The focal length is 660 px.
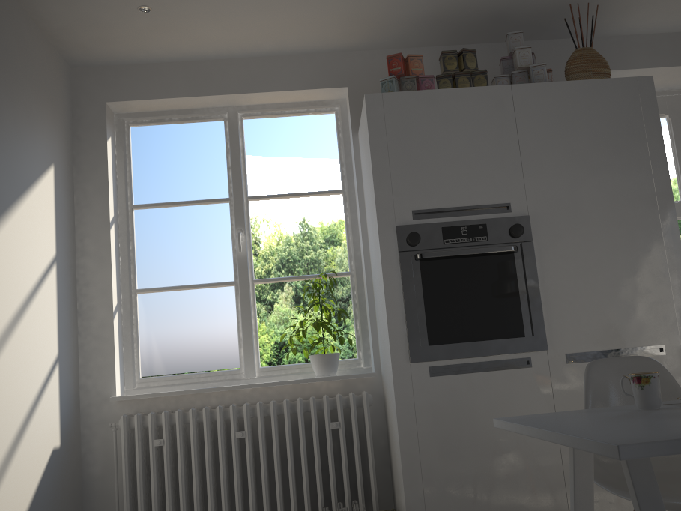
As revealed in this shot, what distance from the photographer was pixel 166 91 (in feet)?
11.8

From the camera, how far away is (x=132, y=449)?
3.21 meters

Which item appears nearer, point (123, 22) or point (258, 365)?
point (123, 22)

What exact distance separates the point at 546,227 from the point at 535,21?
1.23 metres

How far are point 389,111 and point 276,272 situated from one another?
922 centimetres

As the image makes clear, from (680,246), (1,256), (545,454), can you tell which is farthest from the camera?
(680,246)

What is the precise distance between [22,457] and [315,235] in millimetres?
10010

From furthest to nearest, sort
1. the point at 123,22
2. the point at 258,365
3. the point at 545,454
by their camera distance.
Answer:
1. the point at 258,365
2. the point at 123,22
3. the point at 545,454

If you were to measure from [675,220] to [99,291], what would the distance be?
2.80 metres

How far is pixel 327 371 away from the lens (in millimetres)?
3289

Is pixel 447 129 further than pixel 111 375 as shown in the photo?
No

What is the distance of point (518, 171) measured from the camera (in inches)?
119

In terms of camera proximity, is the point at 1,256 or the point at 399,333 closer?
the point at 1,256

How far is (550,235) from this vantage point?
2.98 metres

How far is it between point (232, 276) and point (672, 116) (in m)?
2.79

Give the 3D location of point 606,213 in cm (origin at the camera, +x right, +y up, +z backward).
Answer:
(121, 19, -301)

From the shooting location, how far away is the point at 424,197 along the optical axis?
9.82 feet

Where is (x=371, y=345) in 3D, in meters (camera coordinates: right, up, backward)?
(0.16, -0.46, -3.38)

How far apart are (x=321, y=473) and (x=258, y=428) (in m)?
0.38

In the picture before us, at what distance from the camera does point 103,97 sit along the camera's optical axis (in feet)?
11.7

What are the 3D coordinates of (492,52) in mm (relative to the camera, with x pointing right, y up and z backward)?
(843, 1122, -3691)

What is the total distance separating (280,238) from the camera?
12.3 m

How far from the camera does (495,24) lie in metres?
3.50
